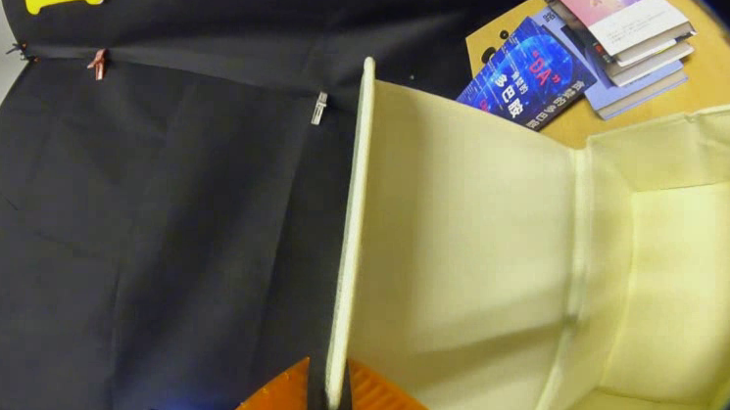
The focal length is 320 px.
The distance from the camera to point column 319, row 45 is 76 cm.
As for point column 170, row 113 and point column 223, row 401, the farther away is point column 170, row 113.
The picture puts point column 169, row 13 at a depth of 54 cm.
